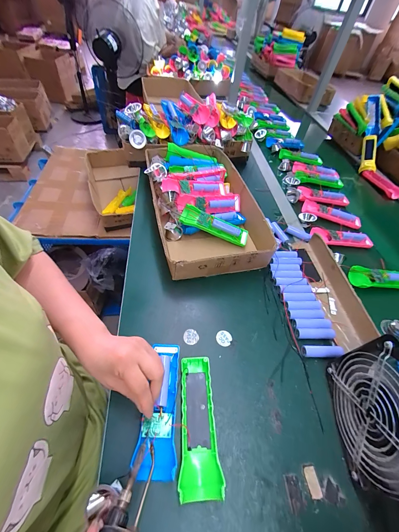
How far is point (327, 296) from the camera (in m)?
0.430
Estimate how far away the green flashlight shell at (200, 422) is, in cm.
30.4
